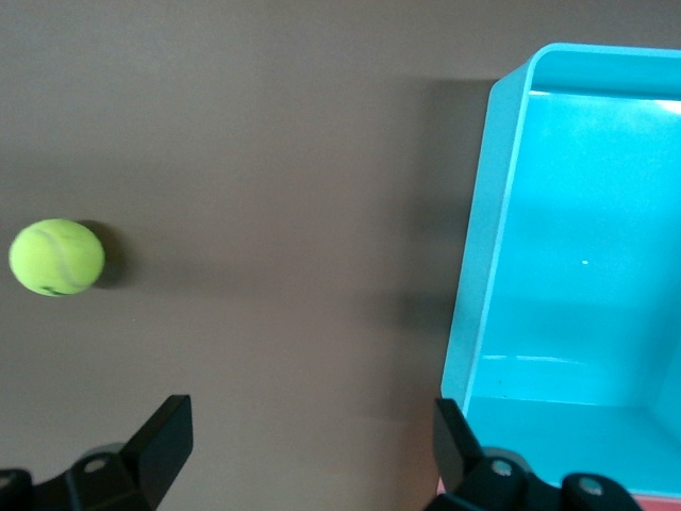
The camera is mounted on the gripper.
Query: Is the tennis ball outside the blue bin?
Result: Yes, it's outside the bin.
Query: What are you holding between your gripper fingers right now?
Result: Nothing.
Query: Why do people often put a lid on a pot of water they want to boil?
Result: A lid traps heat and steam, so the water boils faster.
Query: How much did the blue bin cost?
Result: I can't tell what the blue bin cost just by looking at it.
Query: If I'm looking through this camera, how far away is the small fuzzy yellow-green tennis ball @ (56, 257) (centimetres)?
Result: 33 cm.
